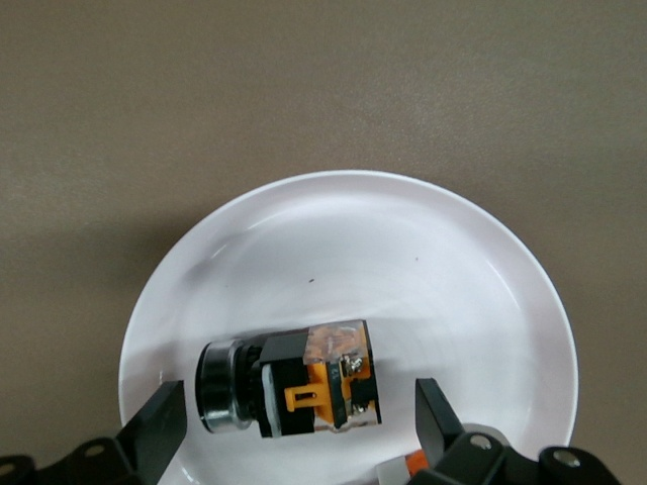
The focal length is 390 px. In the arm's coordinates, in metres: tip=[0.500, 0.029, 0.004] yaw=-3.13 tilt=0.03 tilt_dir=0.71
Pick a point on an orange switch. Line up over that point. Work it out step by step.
Orange switch: pixel (293, 392)
Going straight down, the gripper lands at: (299, 386)
Gap right in the picture ≈ 0.000 m
Gap up in the picture ≈ 0.011 m
Picture right, in the arm's axes = (cos(yaw), sin(yaw)) = (cos(-3.13), sin(-3.13)) = (-1.000, -0.012)
Picture up, in the arm's axes = (-sin(yaw), cos(yaw)) = (0.012, -1.000)
Move = gap right * picture right + gap up * picture up = 0.000 * (-1.000, -0.012) + 0.011 * (0.012, -1.000) = (0.000, -0.011) m
Target = tip + move = (0.500, 0.029) + (0.000, -0.011) = (0.500, 0.018) m
Length of the move = sqrt(0.000^2 + (-0.011)^2) = 0.011 m
Lined up before moving (within 0.02 m)? 0.011 < 0.02, so yes
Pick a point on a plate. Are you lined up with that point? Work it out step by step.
Plate: pixel (354, 232)
Going straight down, the gripper lands at: (299, 386)
Gap right in the picture ≈ 0.024 m
Gap up in the picture ≈ 0.064 m
Picture right, in the arm's axes = (cos(yaw), sin(yaw)) = (cos(-3.13), sin(-3.13)) = (-1.000, -0.012)
Picture up, in the arm's axes = (-sin(yaw), cos(yaw)) = (0.012, -1.000)
Move = gap right * picture right + gap up * picture up = 0.024 * (-1.000, -0.012) + 0.064 * (0.012, -1.000) = (-0.023, -0.064) m
Target = tip + move = (0.500, 0.029) + (-0.023, -0.064) = (0.477, -0.035) m
Length of the move = sqrt((-0.023)^2 + (-0.064)^2) = 0.068 m
Lined up (within 0.02 m)? 0.068 >= 0.02, so no
